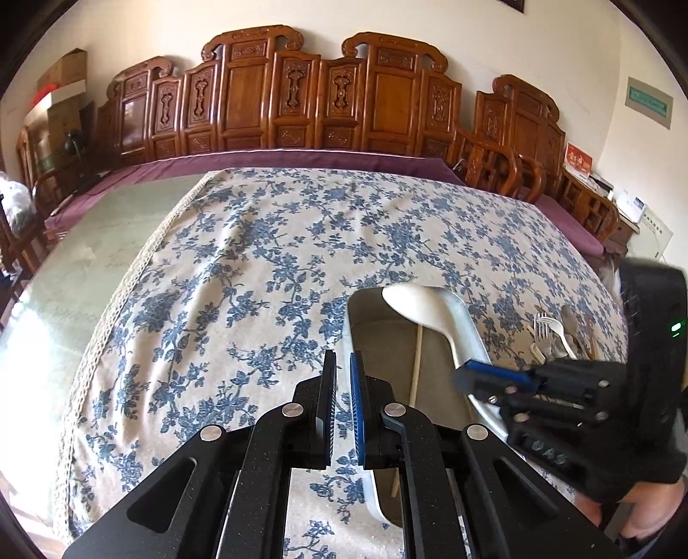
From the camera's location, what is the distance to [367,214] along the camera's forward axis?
455 mm

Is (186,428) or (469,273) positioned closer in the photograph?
(186,428)

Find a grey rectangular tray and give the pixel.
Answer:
[467,317]

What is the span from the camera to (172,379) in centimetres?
21.6

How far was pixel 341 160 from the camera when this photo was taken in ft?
3.227

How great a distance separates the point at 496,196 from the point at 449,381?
25.51 inches

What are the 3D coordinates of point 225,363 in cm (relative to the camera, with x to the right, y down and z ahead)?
(-11.7, 7.0, 23.9)

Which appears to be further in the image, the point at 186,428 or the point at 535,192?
the point at 535,192

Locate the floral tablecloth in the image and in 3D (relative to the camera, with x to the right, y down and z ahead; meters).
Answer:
[258,267], at (-0.113, -0.034, 0.339)

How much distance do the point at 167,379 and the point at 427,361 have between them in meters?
0.269

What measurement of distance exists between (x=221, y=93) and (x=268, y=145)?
39.9 centimetres

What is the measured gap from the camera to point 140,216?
16.56 inches

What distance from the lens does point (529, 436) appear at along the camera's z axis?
0.093m

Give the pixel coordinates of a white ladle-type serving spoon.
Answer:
[415, 303]

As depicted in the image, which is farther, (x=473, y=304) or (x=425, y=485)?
(x=473, y=304)

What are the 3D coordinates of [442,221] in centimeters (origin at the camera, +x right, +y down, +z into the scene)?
(19.3, -13.9, 47.9)

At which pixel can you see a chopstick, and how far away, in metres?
[416, 366], 0.256 metres

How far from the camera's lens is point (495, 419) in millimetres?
126

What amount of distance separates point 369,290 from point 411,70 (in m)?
1.286

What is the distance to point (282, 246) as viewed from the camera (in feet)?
1.223

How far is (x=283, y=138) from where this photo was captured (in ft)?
3.563
